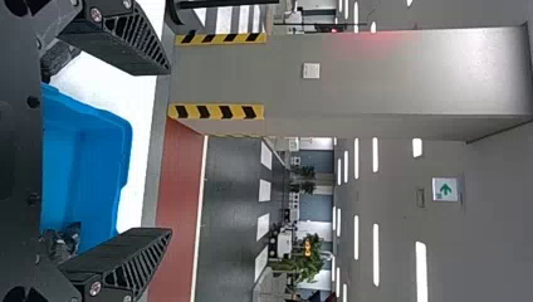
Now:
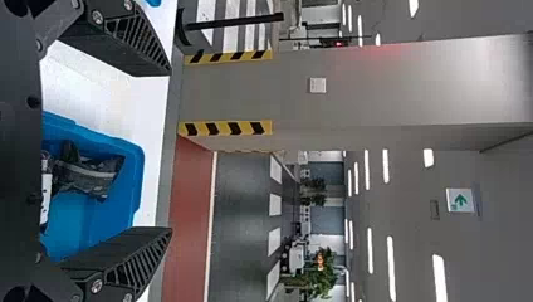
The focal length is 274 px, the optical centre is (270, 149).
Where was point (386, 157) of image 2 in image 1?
[376, 147]
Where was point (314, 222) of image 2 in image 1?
[303, 209]
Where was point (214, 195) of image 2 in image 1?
[204, 179]
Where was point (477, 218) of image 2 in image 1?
[460, 207]
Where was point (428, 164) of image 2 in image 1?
[416, 154]
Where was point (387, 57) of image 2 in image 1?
[383, 44]
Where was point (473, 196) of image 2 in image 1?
[457, 186]
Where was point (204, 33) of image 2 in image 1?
[196, 12]
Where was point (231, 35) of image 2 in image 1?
[225, 16]
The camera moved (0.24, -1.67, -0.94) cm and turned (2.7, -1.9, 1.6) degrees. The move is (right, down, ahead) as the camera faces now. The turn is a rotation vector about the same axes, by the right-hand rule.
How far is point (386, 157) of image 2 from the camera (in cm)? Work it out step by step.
Same point in image 1: (376, 147)
Lens distortion: small
Corrected for the turn = (376, 147) rotated by (-2.7, 1.9, -1.6) degrees = (387, 157)
Shift in x = 387 - 386 = 1 px, too small to triangulate
Depth by eye ≈ 609.1 cm
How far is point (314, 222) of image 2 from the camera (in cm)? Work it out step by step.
Same point in image 1: (303, 209)
Lens distortion: small
Corrected for the turn = (303, 209) rotated by (-2.7, 1.9, -1.6) degrees = (315, 222)
Shift in x = 315 - 314 = 1 px, too small to triangulate
Depth by eye ≈ 1166.0 cm
